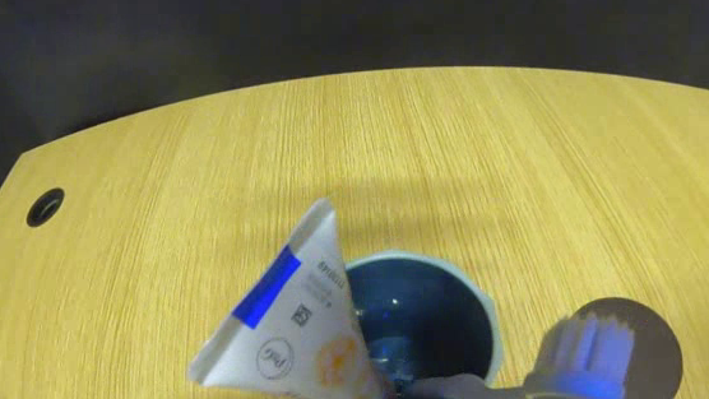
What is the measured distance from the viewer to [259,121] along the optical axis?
0.380m

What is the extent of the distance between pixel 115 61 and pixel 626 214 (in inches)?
19.47

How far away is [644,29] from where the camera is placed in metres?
0.331

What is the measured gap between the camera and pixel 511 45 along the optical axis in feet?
1.203

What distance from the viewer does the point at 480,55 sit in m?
0.381

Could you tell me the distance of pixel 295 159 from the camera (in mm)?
345

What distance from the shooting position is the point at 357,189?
12.60 inches

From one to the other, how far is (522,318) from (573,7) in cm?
33.5

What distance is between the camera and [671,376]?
18.9cm

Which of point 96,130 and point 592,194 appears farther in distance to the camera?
point 96,130

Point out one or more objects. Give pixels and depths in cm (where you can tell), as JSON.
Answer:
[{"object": "desktop", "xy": [143, 320], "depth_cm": 26.4}, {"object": "toothbrush", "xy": [545, 381]}, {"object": "cup", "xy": [423, 326]}, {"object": "toothpaste", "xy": [296, 339]}, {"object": "dark round coaster", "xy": [647, 352]}]

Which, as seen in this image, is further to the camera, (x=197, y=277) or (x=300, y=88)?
(x=300, y=88)

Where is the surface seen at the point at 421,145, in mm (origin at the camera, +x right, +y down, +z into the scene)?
(56, -53, 345)

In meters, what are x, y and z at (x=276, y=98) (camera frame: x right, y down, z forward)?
(-0.081, -0.117, 0.398)

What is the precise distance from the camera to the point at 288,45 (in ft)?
1.181

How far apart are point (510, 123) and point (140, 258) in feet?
1.140

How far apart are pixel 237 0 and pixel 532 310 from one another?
0.367 metres
